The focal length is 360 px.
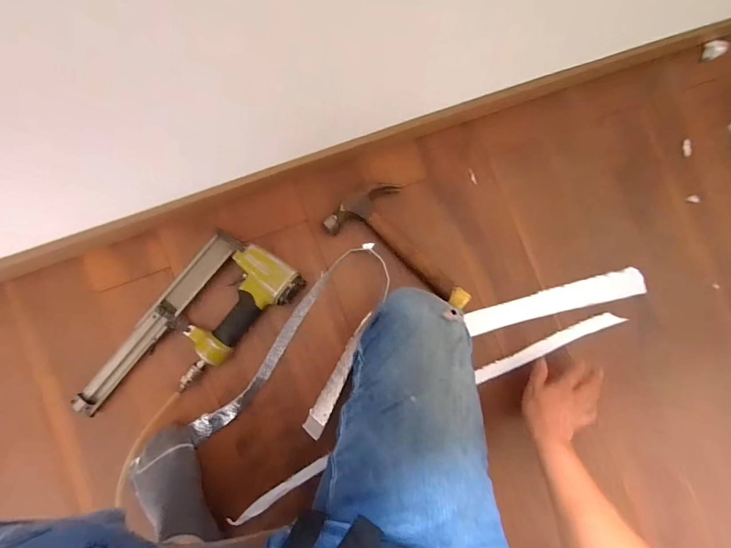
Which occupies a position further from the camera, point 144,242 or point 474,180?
point 474,180

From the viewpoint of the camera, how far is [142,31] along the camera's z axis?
1.527ft

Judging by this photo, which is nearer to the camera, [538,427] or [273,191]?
[538,427]

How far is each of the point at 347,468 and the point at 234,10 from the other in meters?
0.676

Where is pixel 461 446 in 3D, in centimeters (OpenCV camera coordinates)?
(11.4, 20.6, 42.7)

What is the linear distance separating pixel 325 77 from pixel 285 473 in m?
0.687

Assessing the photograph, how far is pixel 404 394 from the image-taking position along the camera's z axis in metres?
0.447

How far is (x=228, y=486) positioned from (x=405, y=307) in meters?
0.422

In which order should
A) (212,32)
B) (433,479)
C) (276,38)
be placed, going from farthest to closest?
(276,38) → (212,32) → (433,479)

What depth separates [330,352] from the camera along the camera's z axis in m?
0.633

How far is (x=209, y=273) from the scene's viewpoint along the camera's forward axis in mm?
589

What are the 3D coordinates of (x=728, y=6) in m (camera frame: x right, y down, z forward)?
(0.953, -0.701, 0.938)

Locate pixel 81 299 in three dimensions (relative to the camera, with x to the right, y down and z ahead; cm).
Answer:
(-47.1, 4.2, 59.3)

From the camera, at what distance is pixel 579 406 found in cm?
58.3

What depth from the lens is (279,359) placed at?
0.600 m

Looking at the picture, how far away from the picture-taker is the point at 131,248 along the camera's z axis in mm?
596

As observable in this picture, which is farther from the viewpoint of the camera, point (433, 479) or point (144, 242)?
point (144, 242)

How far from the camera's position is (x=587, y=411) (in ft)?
1.958

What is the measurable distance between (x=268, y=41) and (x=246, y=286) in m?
0.399

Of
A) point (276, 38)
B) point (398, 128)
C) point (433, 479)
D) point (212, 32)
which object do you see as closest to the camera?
point (433, 479)

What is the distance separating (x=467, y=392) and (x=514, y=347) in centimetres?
25.1

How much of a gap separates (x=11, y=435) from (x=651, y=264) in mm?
1285

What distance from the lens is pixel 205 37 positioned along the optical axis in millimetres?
526
